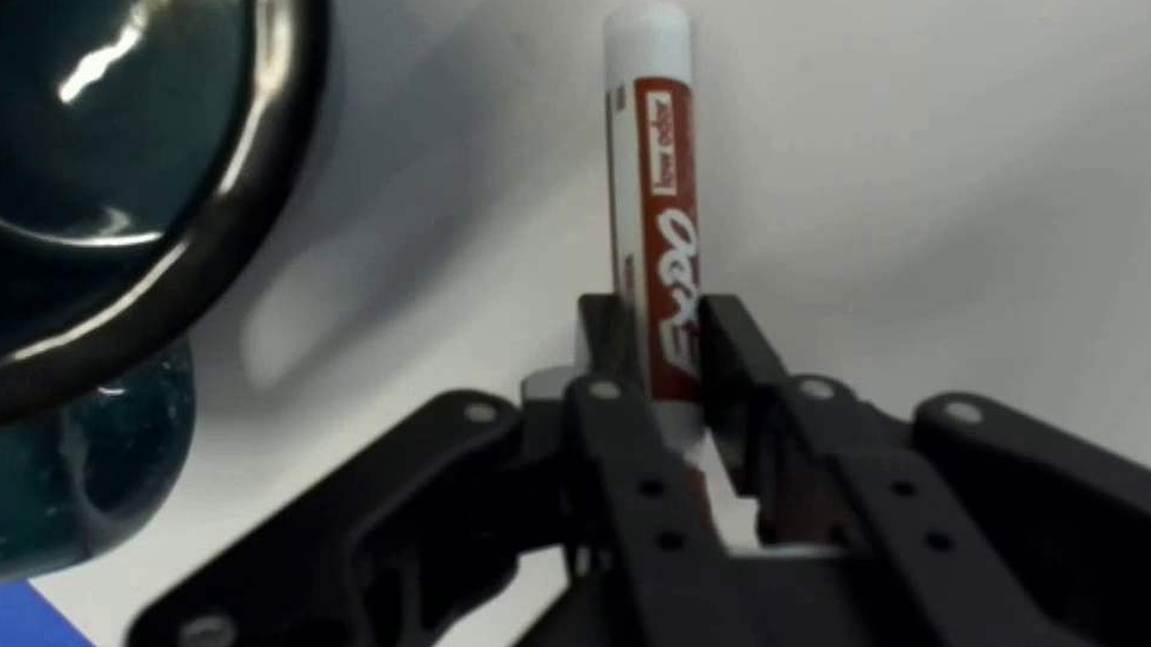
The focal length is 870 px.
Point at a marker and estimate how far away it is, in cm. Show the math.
Pixel: (653, 169)
Edge pixels: (646, 11), (661, 415)
Span in pixels = √((661 − 646)² + (415 − 11)²) = 404 px
Physical span ≈ 8.2 cm
Distance = focal length × physical span ÷ span in pixels = 870 × 8.2 ÷ 404 = 17.7 cm
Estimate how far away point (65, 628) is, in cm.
19.2
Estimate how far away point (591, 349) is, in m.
0.15
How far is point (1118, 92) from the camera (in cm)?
20.5
